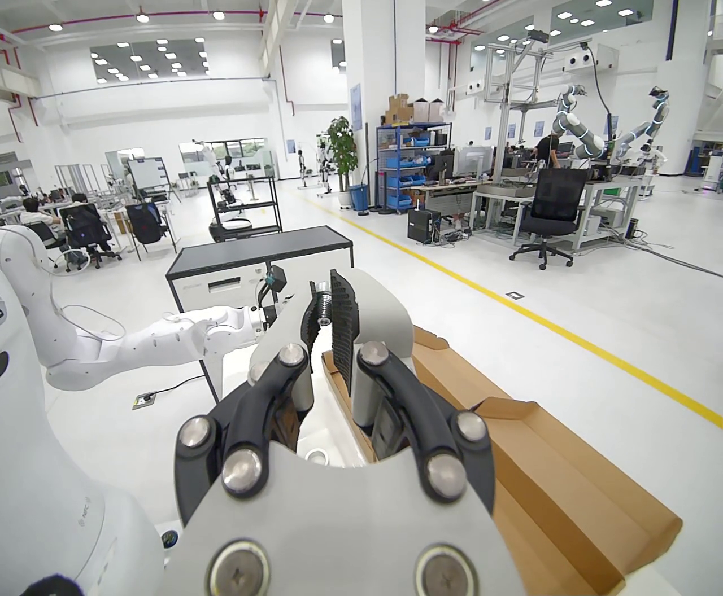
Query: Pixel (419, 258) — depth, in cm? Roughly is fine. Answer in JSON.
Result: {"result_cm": 346}
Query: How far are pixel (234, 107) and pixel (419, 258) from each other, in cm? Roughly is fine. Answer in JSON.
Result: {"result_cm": 561}
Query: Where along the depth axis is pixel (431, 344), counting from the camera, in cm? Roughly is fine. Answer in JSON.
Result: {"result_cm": 92}
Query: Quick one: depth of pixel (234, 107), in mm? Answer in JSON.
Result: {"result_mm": 5956}
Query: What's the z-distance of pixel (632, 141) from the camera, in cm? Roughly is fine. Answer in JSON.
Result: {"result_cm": 328}
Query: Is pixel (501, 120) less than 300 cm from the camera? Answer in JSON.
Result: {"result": false}
